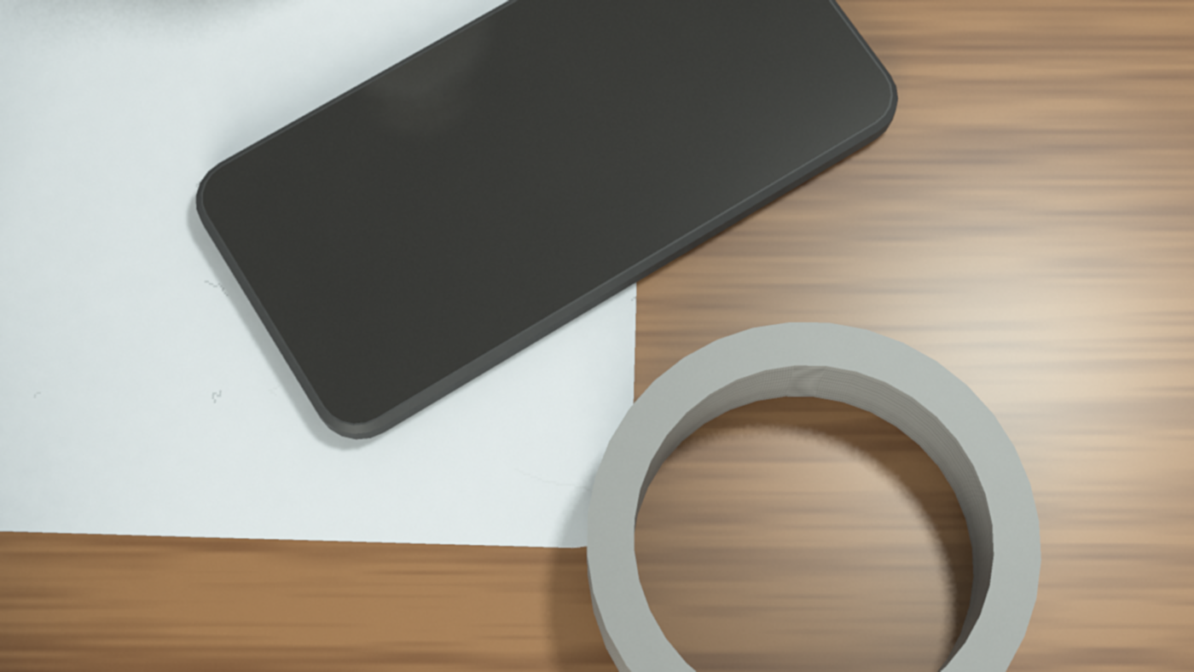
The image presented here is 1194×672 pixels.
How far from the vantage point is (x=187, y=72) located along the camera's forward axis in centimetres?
47.8

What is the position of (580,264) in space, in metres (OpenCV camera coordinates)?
(-0.004, -0.016, 0.454)

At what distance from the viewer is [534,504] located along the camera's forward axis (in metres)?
0.445

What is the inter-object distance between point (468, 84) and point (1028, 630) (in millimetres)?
179

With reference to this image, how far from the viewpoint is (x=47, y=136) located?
47.3cm

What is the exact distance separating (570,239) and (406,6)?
2.99 inches

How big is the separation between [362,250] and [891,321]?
0.123 metres

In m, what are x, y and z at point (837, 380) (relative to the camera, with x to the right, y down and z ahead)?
(0.053, 0.010, 0.438)

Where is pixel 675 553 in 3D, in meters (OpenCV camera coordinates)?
(0.017, 0.048, 0.442)

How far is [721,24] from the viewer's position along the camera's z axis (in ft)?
1.551

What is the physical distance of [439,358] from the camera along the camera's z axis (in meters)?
0.447

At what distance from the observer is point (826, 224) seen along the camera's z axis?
0.466 m

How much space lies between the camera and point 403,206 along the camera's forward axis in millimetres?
458

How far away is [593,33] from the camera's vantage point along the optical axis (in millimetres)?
472

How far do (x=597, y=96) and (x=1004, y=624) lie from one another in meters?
0.154

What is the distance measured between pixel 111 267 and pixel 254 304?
0.124 ft

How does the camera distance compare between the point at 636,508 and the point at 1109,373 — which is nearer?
the point at 636,508

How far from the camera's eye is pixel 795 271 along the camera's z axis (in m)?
0.463

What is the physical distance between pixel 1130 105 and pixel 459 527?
189 mm
